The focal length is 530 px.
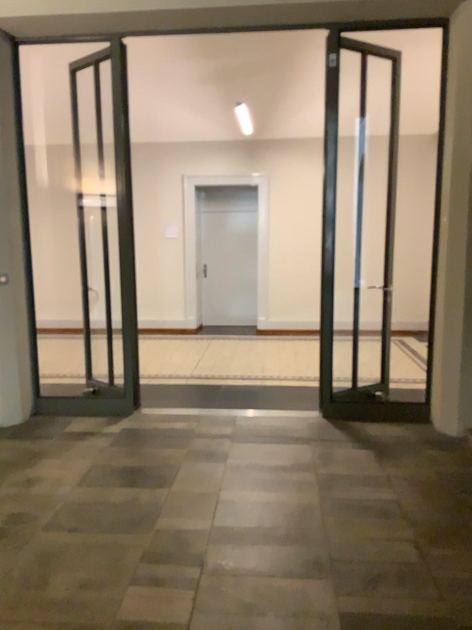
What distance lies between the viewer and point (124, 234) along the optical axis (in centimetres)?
451

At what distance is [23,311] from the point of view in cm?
438

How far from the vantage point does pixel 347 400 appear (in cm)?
469

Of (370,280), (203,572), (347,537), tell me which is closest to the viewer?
(203,572)

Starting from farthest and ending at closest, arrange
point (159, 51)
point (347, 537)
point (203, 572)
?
point (159, 51), point (347, 537), point (203, 572)

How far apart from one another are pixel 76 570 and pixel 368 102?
4115 mm

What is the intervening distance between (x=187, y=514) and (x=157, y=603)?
73 centimetres

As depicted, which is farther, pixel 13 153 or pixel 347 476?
pixel 13 153

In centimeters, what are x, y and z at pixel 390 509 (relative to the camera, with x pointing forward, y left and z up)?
(302, -87, -110)

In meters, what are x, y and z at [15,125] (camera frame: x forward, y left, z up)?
(4.15, 1.72, 1.48)

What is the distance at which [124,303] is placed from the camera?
4525 mm

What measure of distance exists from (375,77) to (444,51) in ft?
2.42

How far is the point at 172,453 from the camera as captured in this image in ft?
12.5

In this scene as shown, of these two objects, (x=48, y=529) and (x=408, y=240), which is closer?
(x=48, y=529)

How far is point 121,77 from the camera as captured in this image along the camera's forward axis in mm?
4291

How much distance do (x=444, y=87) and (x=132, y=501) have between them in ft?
11.7

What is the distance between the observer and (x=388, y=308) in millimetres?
4833

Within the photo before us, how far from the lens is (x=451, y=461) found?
3664mm

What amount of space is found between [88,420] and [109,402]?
1.07 ft

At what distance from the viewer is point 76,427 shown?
170 inches

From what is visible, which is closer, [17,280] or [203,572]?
[203,572]

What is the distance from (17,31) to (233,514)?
12.1 feet

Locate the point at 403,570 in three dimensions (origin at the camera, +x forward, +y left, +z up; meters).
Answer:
(2.48, -0.77, -1.18)
